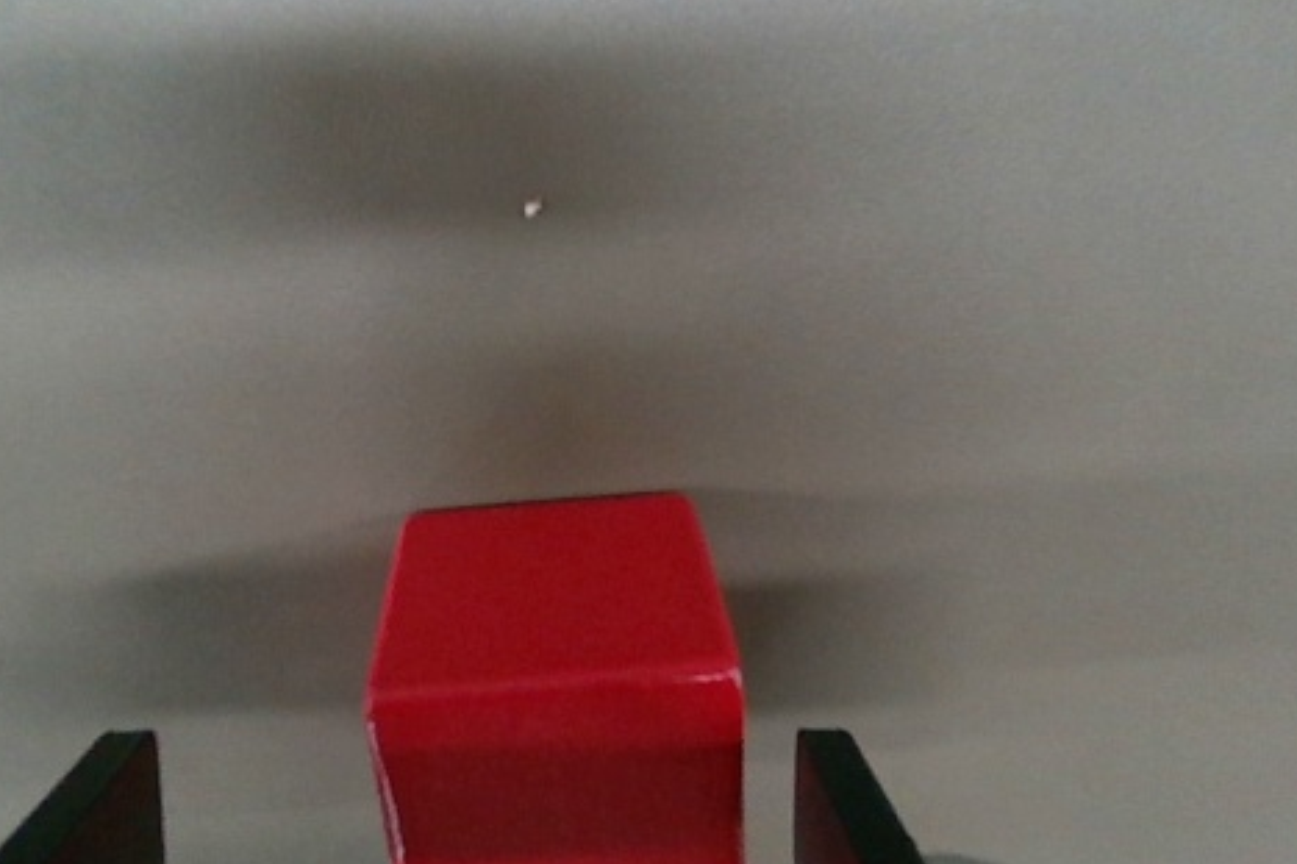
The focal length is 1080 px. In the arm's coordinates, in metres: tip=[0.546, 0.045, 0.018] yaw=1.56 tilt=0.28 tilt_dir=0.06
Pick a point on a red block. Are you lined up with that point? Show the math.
Red block: pixel (554, 698)
Where the gripper would land: (480, 755)
Gap right in the image ≈ 0.012 m
Gap up in the image ≈ 0.026 m
Image right, in the arm's axes = (cos(yaw), sin(yaw)) = (cos(1.56), sin(1.56)) = (0.011, 1.000)
Image up, in the arm's axes = (-sin(yaw), cos(yaw)) = (-1.000, 0.011)
Move = gap right × image right + gap up × image up = 0.012 × (0.011, 1.000) + 0.026 × (-1.000, 0.011) = (-0.026, 0.012) m
Goal = tip + move = (0.546, 0.045) + (-0.026, 0.012) = (0.520, 0.057) m
Distance to move = √((-0.026)² + 0.012²) = 0.029 m
Lined up (within 0.02 m)? 0.029 ≥ 0.02, so no
